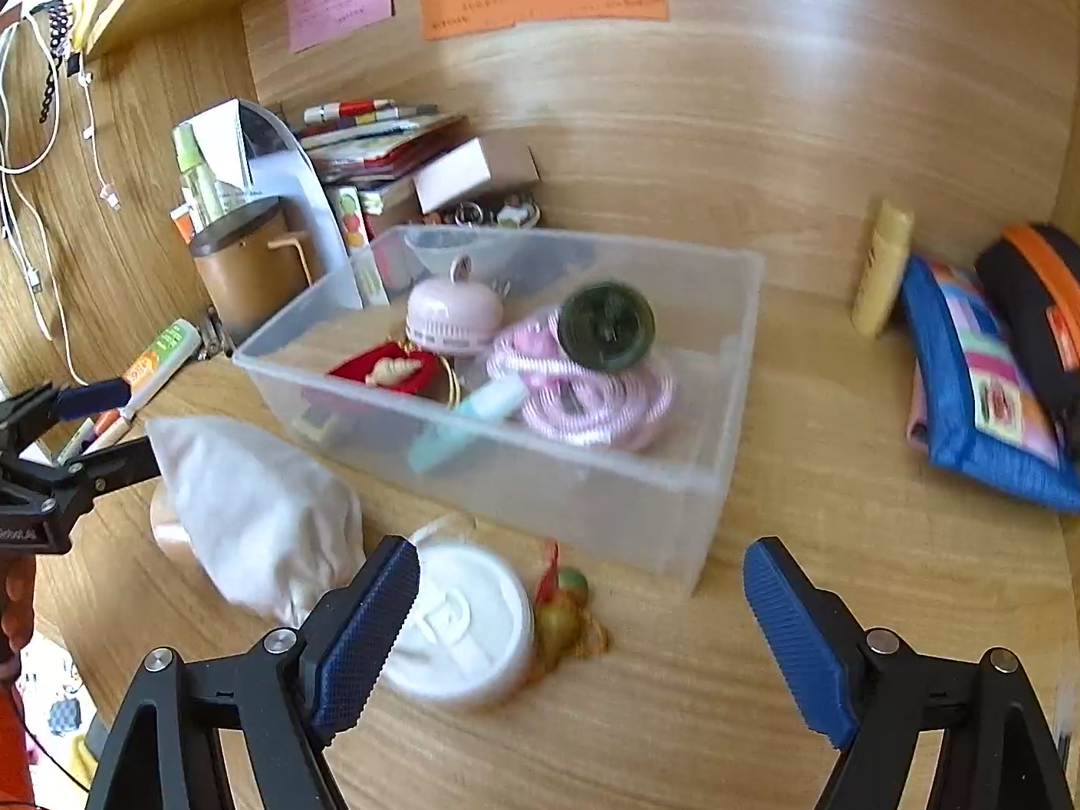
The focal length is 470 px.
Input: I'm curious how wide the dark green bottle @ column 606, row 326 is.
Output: around 1.6 in
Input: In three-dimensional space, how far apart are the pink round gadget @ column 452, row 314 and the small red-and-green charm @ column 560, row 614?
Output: around 7.1 in
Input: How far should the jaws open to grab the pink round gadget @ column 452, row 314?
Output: around 2.2 in
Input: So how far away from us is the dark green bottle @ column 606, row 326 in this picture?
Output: around 7.7 in
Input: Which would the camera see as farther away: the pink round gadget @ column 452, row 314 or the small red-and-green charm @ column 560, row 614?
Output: the pink round gadget
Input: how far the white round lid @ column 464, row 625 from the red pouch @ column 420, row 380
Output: around 6.1 in
